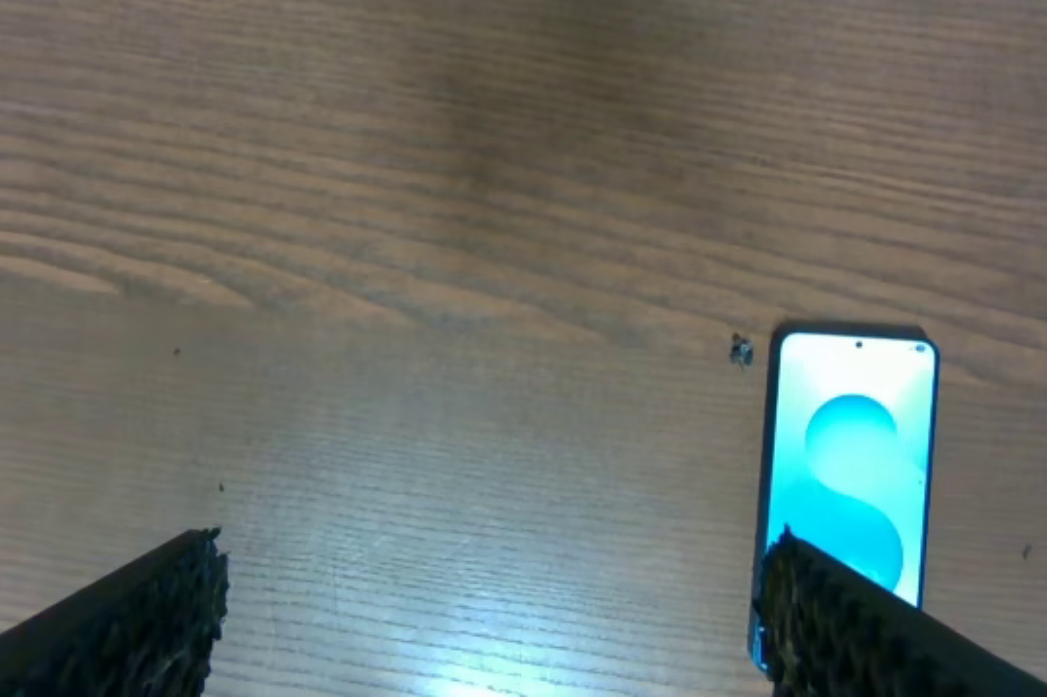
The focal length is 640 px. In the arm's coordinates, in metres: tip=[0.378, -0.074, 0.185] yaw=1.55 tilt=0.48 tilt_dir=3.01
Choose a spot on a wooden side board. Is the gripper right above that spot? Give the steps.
Wooden side board: pixel (477, 493)
Going straight down, the gripper lands at: (470, 432)
Offset right in the image ~ 0.004 m
Offset up in the image ~ -0.028 m
Image right, in the arm's axes = (cos(yaw), sin(yaw)) = (cos(1.55), sin(1.55)) = (0.021, 1.000)
Image up, in the arm's axes = (-sin(yaw), cos(yaw)) = (-1.000, 0.021)
Move = offset right * image right + offset up * image up = 0.004 * (0.021, 1.000) + (-0.028) * (-1.000, 0.021) = (0.028, 0.003) m
Goal = tip + move = (0.378, -0.074) + (0.028, 0.003) = (0.406, -0.071) m
Distance to move = sqrt(0.028**2 + 0.003**2) = 0.028 m
Lined up (within 0.02 m)? 0.028 >= 0.02, so no
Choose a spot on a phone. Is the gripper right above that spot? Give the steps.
Phone: pixel (853, 372)
Going straight down, the gripper lands at: (470, 432)
Offset right in the image ~ 0.171 m
Offset up in the image ~ 0.029 m
Image right, in the arm's axes = (cos(yaw), sin(yaw)) = (cos(1.55), sin(1.55)) = (0.021, 1.000)
Image up, in the arm's axes = (-sin(yaw), cos(yaw)) = (-1.000, 0.021)
Move = offset right * image right + offset up * image up = 0.171 * (0.021, 1.000) + 0.029 * (-1.000, 0.021) = (-0.025, 0.172) m
Goal = tip + move = (0.378, -0.074) + (-0.025, 0.172) = (0.353, 0.098) m
Distance to move = sqrt((-0.025)**2 + 0.172**2) = 0.174 m
Lined up (within 0.02 m)? 0.174 >= 0.02, so no
